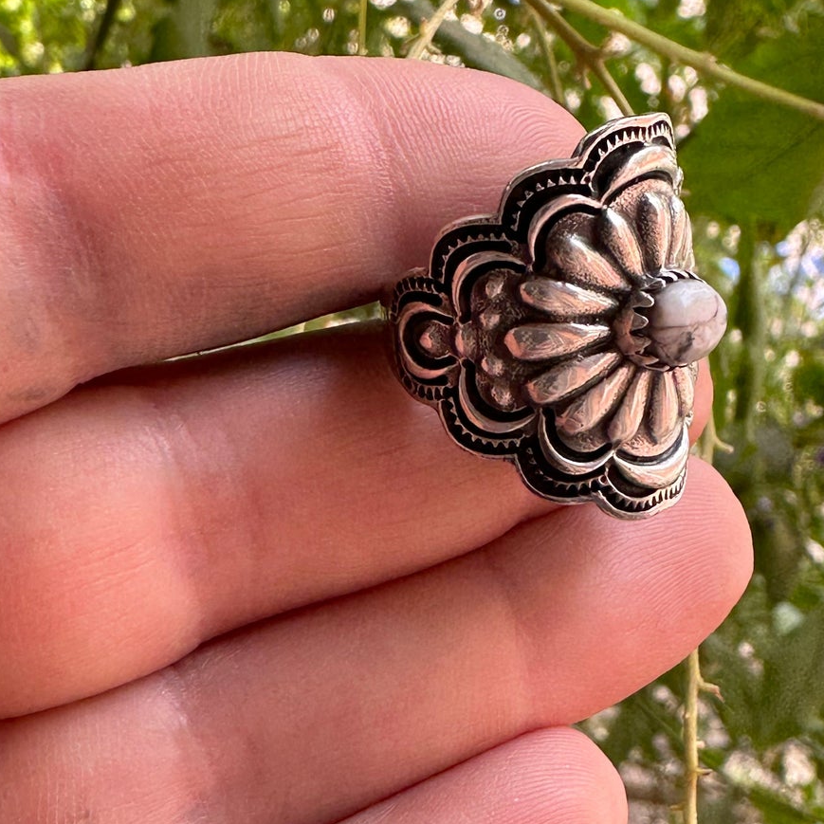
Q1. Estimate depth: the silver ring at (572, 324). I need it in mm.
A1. 134 mm

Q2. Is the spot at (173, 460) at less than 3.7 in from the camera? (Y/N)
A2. N

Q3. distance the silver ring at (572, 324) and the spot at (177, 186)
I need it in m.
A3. 0.029 m

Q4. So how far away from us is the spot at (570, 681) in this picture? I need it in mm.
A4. 152 mm

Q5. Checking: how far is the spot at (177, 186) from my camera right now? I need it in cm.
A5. 13.3 cm

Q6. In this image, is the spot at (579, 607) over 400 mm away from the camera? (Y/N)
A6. N

